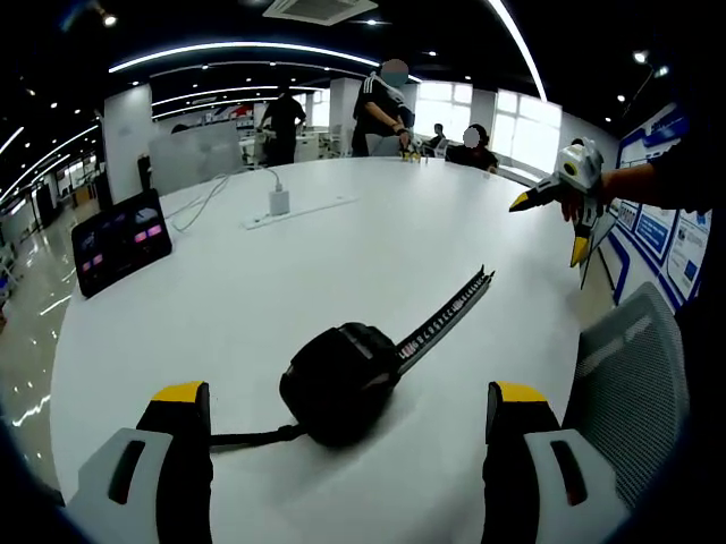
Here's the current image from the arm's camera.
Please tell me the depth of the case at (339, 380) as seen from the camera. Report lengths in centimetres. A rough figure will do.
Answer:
Close to 12 cm.
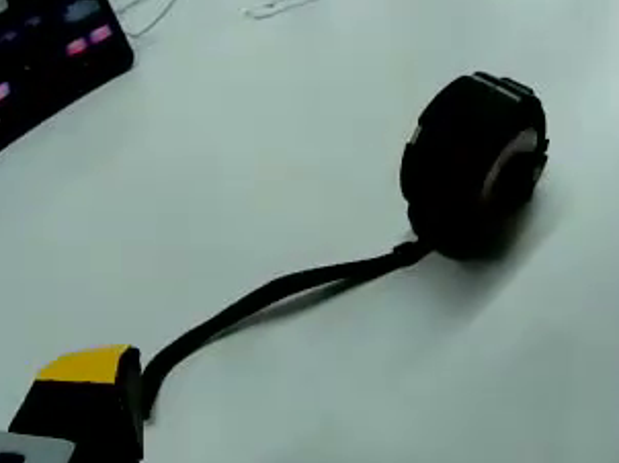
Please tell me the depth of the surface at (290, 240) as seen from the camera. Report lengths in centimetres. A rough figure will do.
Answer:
Close to 26 cm.
